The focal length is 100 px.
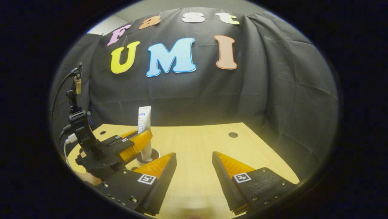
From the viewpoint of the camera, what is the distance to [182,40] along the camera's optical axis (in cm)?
48.7

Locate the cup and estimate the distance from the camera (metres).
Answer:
(154, 156), 0.252 metres

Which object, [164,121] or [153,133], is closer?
[153,133]

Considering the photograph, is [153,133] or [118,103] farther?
[118,103]

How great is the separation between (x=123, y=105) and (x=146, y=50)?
1.707 feet

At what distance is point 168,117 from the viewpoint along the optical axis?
0.665m

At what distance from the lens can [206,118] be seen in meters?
0.668

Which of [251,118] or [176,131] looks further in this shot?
[251,118]

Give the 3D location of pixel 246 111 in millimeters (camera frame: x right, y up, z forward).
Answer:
(381, 8, 634)

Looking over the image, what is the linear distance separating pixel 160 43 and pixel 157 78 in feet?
1.057

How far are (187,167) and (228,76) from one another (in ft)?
2.005

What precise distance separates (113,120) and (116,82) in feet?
1.308

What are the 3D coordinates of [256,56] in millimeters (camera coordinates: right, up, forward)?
(453, 460, 490)

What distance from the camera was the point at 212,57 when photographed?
526 mm

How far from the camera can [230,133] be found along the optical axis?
47.8 centimetres

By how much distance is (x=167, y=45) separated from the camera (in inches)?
19.86

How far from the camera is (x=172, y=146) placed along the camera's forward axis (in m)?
0.405

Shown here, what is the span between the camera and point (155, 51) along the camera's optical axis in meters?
0.520

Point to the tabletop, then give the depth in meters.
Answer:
[197, 146], 0.401 meters
